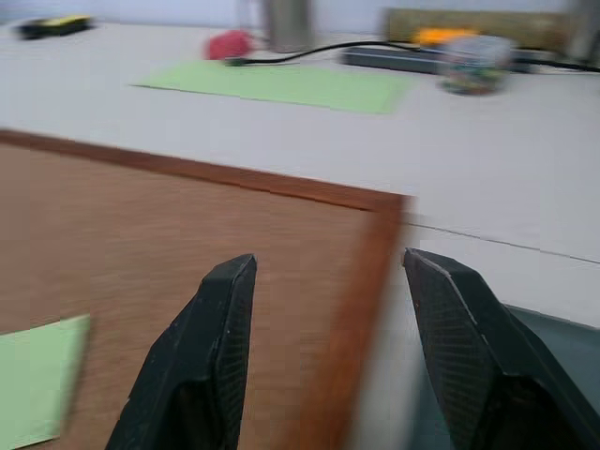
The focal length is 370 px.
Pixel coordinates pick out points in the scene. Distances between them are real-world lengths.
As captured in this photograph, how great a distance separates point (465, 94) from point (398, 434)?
1.099 feet

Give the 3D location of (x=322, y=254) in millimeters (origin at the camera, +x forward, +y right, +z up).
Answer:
(182, 13, -14)

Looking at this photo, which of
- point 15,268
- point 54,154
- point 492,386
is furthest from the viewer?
point 54,154

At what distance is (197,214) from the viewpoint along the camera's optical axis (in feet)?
0.69

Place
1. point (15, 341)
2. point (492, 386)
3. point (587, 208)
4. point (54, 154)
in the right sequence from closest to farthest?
point (492, 386)
point (15, 341)
point (587, 208)
point (54, 154)

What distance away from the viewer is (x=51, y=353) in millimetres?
147

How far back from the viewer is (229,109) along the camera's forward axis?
34.9 centimetres

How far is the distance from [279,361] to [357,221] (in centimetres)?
8.9

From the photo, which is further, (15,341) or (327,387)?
(15,341)

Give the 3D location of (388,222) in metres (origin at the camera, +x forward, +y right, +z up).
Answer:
(0.194, 0.049, 0.002)

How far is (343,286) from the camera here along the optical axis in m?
0.17

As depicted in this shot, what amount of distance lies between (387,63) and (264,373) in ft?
1.28

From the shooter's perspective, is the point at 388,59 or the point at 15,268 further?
the point at 388,59

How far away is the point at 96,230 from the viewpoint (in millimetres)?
204

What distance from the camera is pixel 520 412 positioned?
0.06m

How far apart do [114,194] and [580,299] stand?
0.853 feet

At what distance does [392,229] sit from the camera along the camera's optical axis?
190 millimetres

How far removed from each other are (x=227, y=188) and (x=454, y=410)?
7.20 inches

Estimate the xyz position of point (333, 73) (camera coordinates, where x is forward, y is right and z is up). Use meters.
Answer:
(0.418, 0.043, 0.173)

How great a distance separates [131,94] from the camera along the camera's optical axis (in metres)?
0.39

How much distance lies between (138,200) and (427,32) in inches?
16.71

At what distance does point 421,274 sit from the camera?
0.299ft

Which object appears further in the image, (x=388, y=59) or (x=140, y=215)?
(x=388, y=59)
